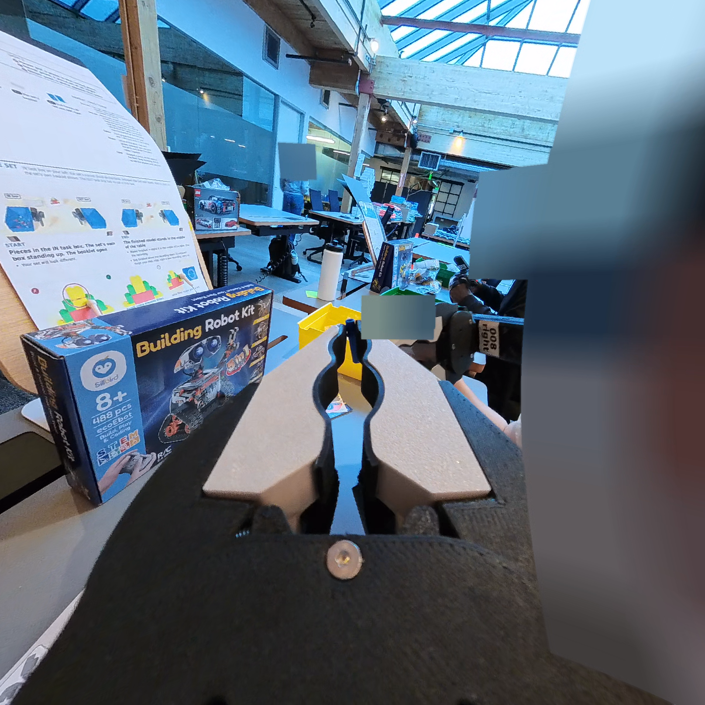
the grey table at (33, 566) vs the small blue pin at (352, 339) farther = The grey table
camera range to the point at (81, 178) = 382 mm
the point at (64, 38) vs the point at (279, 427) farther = The point at (64, 38)
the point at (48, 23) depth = 2732 mm
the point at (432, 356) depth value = 339 mm
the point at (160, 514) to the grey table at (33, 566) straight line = 431 mm
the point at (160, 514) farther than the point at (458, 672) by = 22 mm
